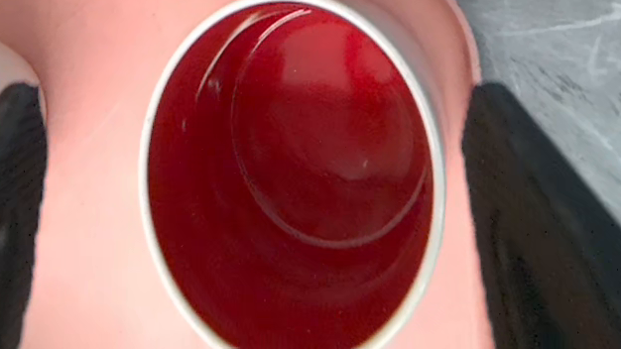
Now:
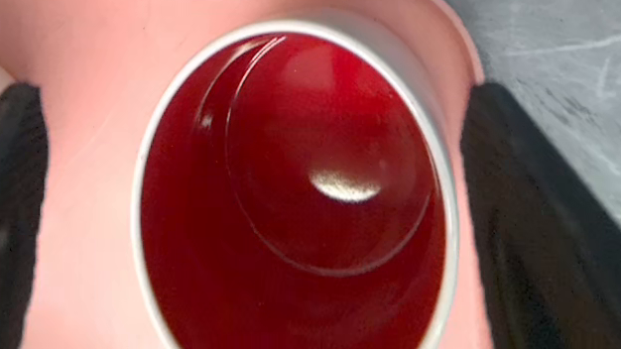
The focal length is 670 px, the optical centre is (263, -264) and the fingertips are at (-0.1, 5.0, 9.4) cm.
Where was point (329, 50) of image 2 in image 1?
[330, 24]
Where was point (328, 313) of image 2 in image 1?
[325, 280]
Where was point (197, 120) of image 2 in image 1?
[202, 90]
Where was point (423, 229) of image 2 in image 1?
[417, 203]
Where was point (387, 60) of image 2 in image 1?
[384, 38]
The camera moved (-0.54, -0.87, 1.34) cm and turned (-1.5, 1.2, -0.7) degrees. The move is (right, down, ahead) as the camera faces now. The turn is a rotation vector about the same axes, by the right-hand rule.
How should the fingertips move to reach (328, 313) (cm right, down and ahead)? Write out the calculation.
Match in image 1: (325, 280)
Lens distortion: small
Corrected for the turn = (325, 280) rotated by (1.5, -1.2, 0.7) degrees = (303, 251)
Shift in y = 251 - 313 = -62 px
Pixels from centre = 251 - (-264) = 515 px
Depth = (focal length · move down - pixels from centre · move ahead) / shift = (670 · (-0.87) - 515 · 1.34) / (-62) = (-582.9 - 690.1) / (-62) = -1273 / (-62) = 20.5 cm
Right of the camera ≈ 2.0 cm
Down from the camera ≈ 16.6 cm
Offset = (right, down, depth) - fingertips = (2.0, 16.6, 20.5) - (-0.1, 5.0, 9.4) = (2.1, 11.6, 11.1) cm
Would closing now pinch that exact spot? no
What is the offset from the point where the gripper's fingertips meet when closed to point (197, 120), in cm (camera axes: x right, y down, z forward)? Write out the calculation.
Match in image 1: (202, 90)
Lens distortion: small
Corrected for the turn = (202, 90) rotated by (1.5, -1.2, 0.7) degrees = (185, 68)
Shift in y = 68 - 120 = -52 px
Pixels from centre = 68 - (-264) = 332 px
Depth = (focal length · move down - pixels from centre · move ahead) / shift = (670 · (-0.87) - 332 · 1.34) / (-52) = (-582.9 - 444.88) / (-52) = -1027.78 / (-52) = 19.8 cm
Right of the camera ≈ -1.9 cm
Down from the camera ≈ 10.7 cm
Offset = (right, down, depth) - fingertips = (-1.9, 10.7, 19.8) - (-0.1, 5.0, 9.4) = (-1.8, 5.7, 10.4) cm
Would closing now pinch that exact spot? no
